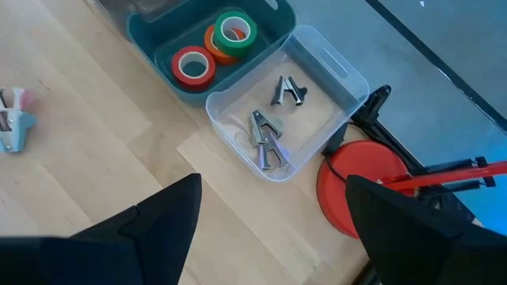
Prompt: Suppose the photo is turned upside down. Does the teal staple remover end up nearer the top than the red tape roll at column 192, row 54?
Response: yes

Prompt: If the camera rolled a half turn around its lens axis, which side of the image would the teal staple remover be on, right or left?
Response: right

Prompt: If the teal staple remover is struck on the side facing away from the red tape roll, which way does it get knocked from the camera's view, left or right?
Response: right

